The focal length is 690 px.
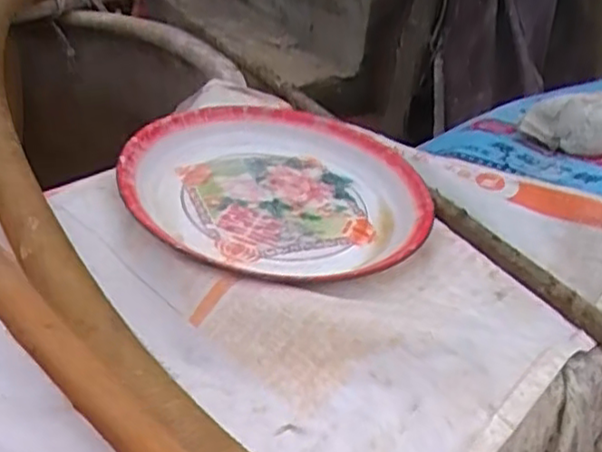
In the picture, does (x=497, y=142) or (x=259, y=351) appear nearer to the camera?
(x=259, y=351)

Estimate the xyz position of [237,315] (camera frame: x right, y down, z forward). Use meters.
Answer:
(-0.063, 0.088, 0.679)

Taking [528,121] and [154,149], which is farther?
[528,121]

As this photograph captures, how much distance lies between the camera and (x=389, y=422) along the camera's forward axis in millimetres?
601

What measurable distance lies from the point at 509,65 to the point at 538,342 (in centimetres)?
103.7

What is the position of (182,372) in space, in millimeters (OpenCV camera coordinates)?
(-113, 139, 659)

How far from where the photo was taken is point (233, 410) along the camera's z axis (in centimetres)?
62.1

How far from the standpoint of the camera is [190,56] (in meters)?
1.47

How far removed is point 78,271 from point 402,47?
1161 millimetres

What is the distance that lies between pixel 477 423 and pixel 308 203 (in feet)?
1.24

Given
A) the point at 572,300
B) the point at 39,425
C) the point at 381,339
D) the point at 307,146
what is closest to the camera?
the point at 39,425

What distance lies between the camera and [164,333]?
676 millimetres

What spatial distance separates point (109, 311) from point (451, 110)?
1.17 metres

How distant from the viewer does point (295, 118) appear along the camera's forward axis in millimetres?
1022

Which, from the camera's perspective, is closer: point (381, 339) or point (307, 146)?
point (381, 339)

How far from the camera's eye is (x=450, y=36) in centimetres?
154.3

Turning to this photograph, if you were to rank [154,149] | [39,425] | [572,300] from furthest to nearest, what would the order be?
[154,149], [572,300], [39,425]

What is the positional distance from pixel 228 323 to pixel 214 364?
0.138ft

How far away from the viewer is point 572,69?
5.194 ft

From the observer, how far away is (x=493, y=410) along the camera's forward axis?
59.7 cm

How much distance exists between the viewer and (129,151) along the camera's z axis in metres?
0.85

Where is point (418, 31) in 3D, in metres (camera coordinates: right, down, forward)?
(0.267, -0.442, 1.572)

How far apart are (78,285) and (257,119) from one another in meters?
0.42
